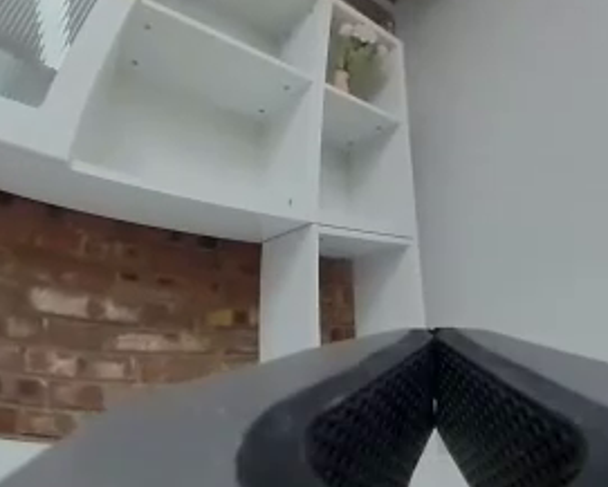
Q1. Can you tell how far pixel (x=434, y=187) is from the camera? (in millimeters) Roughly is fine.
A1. 1202

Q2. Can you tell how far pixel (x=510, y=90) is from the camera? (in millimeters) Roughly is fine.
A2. 930

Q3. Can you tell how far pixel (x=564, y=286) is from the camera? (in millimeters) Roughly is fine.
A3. 766

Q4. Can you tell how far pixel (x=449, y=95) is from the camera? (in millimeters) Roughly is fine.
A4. 1168

